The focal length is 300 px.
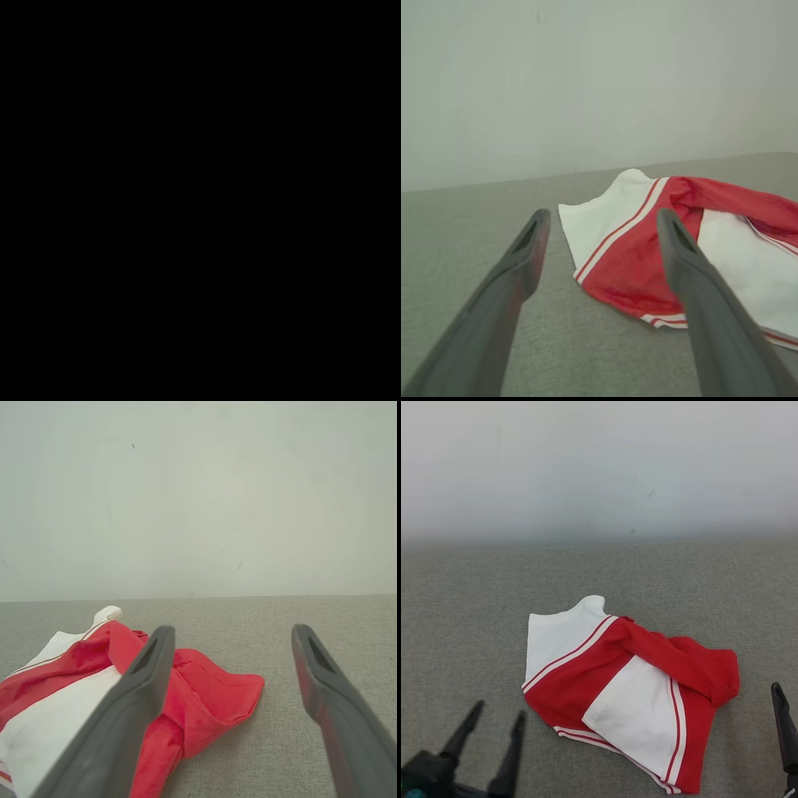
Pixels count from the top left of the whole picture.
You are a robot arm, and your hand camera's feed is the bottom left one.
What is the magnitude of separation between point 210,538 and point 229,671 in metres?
0.357

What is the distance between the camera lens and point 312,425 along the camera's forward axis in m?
0.469

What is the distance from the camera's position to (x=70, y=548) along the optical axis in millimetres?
702

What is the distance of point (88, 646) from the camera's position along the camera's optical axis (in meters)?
0.304

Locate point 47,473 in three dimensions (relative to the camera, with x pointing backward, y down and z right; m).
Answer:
(-0.634, -0.254, -0.299)

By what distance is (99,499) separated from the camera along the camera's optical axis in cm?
63.2

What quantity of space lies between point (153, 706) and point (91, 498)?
628 millimetres

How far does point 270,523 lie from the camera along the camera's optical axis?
1.841 ft

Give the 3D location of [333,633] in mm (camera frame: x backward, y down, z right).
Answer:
(-345, 43, 166)

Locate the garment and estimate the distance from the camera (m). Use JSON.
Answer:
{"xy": [63, 699], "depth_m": 0.260}

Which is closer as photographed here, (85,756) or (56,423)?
(85,756)

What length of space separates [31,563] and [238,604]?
0.542m

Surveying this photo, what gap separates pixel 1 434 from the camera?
24.45 inches

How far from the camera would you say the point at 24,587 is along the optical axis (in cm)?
78.8

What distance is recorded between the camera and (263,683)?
276mm

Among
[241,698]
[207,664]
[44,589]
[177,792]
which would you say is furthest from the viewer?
[44,589]

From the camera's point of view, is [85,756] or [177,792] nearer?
[85,756]

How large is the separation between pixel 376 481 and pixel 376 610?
0.249 metres
